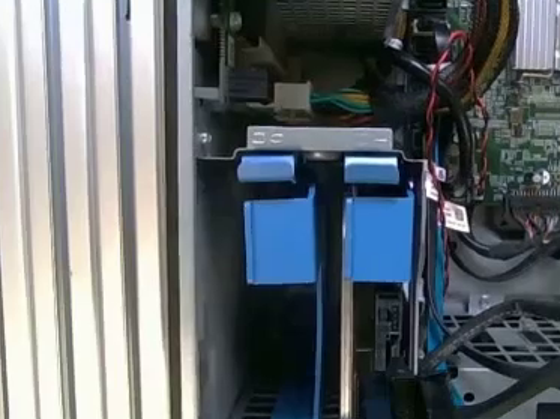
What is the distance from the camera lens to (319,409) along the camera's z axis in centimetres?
22.6

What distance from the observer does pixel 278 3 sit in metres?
0.230

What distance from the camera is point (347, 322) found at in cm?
19.1

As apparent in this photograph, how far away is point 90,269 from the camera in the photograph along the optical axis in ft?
1.159

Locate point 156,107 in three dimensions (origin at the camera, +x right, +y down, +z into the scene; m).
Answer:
(-0.068, -0.057, 0.344)

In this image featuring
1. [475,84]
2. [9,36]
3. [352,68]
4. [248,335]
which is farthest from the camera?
[9,36]

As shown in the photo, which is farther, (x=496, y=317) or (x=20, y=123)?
(x=20, y=123)

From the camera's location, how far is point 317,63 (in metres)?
0.309

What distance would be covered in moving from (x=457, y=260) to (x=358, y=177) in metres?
0.166

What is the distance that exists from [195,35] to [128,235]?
19.8cm

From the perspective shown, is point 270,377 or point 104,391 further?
point 104,391

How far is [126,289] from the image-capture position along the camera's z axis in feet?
1.157

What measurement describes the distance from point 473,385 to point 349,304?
8.6cm

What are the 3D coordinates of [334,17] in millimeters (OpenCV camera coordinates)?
(23, -81, 250)

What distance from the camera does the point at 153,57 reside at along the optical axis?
341 millimetres

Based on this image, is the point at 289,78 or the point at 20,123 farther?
the point at 20,123

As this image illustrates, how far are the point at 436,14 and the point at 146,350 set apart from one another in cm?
24.7

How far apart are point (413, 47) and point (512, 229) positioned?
110mm

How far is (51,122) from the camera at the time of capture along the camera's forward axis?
348 millimetres

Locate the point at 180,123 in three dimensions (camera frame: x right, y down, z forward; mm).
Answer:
(-27, -24, 172)

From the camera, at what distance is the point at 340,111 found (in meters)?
0.251

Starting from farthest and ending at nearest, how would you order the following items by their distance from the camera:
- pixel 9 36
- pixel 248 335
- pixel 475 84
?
pixel 9 36, pixel 248 335, pixel 475 84

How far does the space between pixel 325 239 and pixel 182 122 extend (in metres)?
0.060
